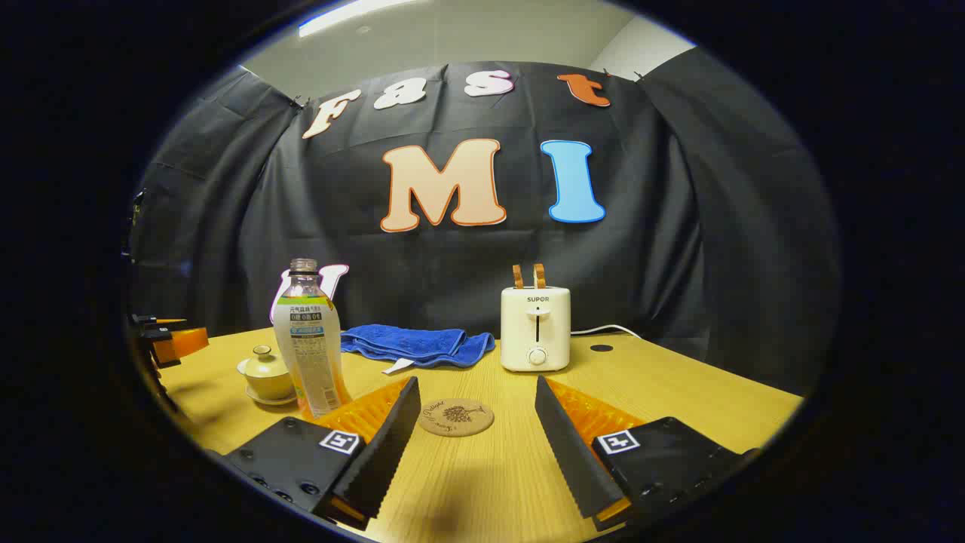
width of the white toaster: 12.5 centimetres
range the round cork coaster @ 457,417 to the bottle @ 306,315: 23.2 centimetres
farther from viewpoint the round cork coaster vs the blue towel: The blue towel
farther item, the bottle vs the white toaster: The white toaster
